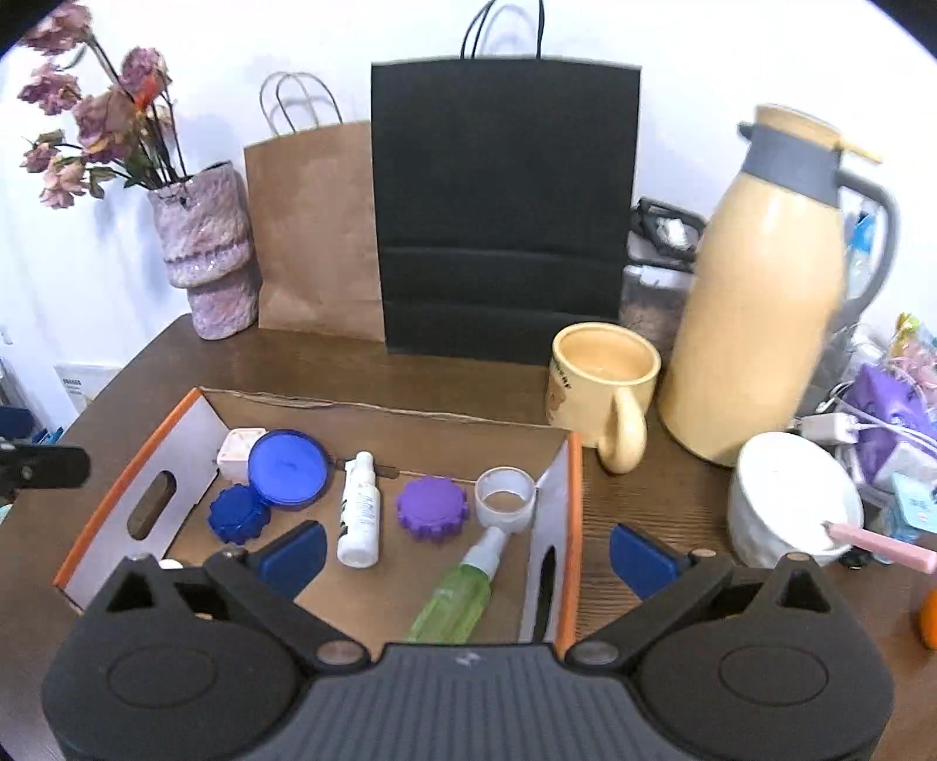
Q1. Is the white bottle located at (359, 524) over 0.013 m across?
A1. Yes.

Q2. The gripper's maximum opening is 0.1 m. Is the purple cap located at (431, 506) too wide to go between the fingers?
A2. No.

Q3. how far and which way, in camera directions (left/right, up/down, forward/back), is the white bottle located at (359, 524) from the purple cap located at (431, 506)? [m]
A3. 0.048 left / 0.009 down / 0.025 back

